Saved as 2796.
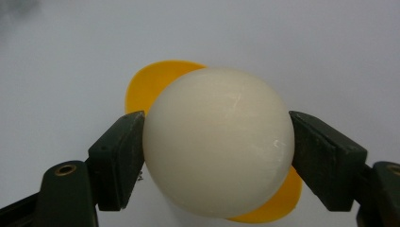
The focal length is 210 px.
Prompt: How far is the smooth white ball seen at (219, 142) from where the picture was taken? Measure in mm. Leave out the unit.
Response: 80

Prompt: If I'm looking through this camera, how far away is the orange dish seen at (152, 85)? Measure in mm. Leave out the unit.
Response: 152

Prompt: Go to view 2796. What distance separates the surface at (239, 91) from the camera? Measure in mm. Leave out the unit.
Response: 87

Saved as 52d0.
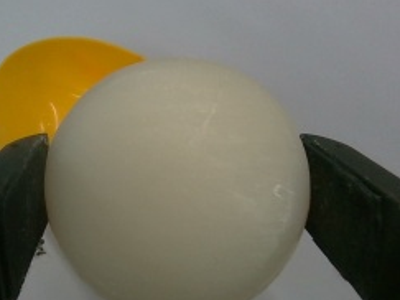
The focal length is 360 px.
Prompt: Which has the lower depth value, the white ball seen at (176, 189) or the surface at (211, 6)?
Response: white ball seen at (176, 189)

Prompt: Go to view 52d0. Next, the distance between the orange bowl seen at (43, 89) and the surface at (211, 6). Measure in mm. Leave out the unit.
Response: 125

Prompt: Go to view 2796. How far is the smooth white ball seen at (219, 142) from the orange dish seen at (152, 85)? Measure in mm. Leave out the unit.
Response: 89

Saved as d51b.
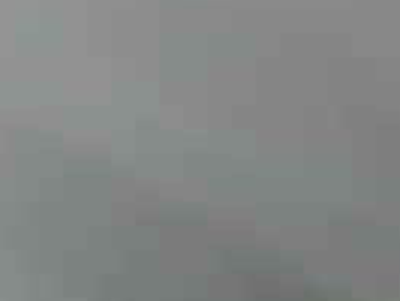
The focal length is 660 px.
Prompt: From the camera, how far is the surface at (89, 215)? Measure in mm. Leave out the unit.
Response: 142

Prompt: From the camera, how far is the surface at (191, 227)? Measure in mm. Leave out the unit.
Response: 141

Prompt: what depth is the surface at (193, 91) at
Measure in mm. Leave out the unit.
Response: 155

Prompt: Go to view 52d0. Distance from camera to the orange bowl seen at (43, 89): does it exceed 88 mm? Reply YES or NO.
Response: YES

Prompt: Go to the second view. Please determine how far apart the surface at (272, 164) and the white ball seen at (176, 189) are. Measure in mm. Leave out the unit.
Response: 24

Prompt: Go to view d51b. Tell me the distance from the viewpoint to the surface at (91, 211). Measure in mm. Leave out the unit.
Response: 142

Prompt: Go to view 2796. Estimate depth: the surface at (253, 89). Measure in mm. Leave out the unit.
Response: 90

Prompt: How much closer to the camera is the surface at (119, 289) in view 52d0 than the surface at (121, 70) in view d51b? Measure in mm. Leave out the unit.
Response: 74

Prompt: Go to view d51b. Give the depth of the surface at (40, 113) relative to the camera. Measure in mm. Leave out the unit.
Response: 153

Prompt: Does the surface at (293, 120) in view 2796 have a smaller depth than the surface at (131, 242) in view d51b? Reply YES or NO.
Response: YES

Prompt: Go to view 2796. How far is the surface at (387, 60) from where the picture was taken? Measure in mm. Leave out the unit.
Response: 183

